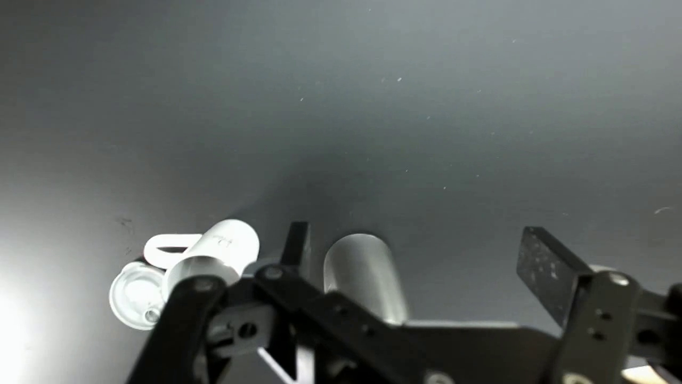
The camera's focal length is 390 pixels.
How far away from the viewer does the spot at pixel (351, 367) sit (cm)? 8.1 centimeters.
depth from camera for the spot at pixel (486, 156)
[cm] 50.4 centimeters.
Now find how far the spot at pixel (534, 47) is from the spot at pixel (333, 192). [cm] 30.2 centimeters.
